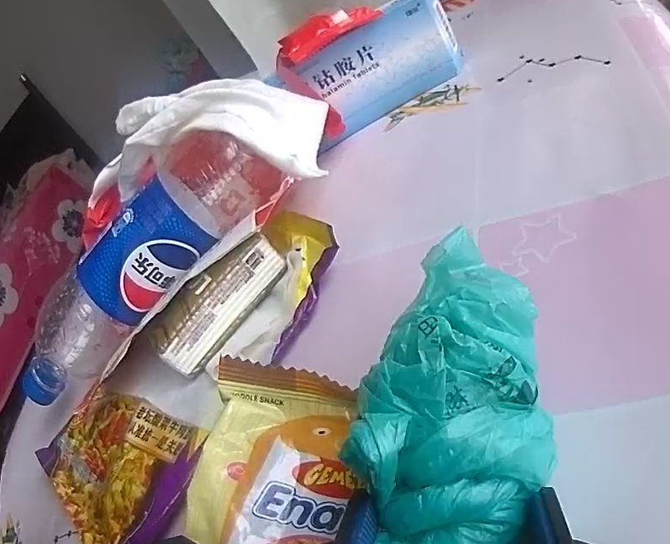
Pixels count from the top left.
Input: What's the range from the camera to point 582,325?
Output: The depth is 6.2 inches.
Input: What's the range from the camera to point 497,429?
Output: The depth is 3.9 inches.
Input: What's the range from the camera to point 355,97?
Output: The depth is 14.0 inches.
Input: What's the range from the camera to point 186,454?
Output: The depth is 8.2 inches.
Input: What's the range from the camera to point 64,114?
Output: The depth is 87.3 inches.
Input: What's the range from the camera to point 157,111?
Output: The depth is 12.9 inches.
